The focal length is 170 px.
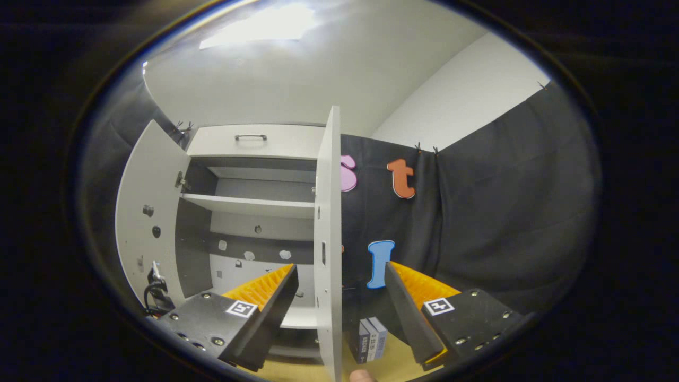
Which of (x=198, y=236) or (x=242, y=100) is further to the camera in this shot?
(x=242, y=100)

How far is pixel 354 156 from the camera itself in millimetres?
1032

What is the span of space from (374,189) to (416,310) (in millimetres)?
913

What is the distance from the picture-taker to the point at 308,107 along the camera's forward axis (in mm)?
1884

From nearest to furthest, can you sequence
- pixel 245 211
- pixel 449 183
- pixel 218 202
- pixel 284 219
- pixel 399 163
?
pixel 218 202, pixel 245 211, pixel 284 219, pixel 449 183, pixel 399 163

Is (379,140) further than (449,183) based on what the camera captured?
Yes

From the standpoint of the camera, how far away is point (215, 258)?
589 mm

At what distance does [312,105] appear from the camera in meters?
1.84

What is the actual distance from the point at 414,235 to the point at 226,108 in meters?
2.56

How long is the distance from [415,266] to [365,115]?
2.09 meters

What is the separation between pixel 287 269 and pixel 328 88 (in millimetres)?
2031

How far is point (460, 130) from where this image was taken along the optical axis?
2.950 ft

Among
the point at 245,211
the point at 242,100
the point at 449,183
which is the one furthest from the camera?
the point at 242,100

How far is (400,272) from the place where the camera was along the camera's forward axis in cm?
12.0

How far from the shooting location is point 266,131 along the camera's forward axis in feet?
1.83

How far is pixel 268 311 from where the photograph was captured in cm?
7.0

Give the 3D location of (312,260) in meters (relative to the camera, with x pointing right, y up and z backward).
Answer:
(-0.120, -0.338, -0.717)

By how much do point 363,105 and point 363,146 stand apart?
47.84 inches

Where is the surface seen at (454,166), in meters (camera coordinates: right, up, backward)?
(0.690, 0.192, -0.844)

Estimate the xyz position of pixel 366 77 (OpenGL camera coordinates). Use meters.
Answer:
(0.290, 1.412, -1.405)

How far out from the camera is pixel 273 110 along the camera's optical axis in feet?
6.06

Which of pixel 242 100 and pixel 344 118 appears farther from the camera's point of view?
pixel 344 118

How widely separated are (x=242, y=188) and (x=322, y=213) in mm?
609
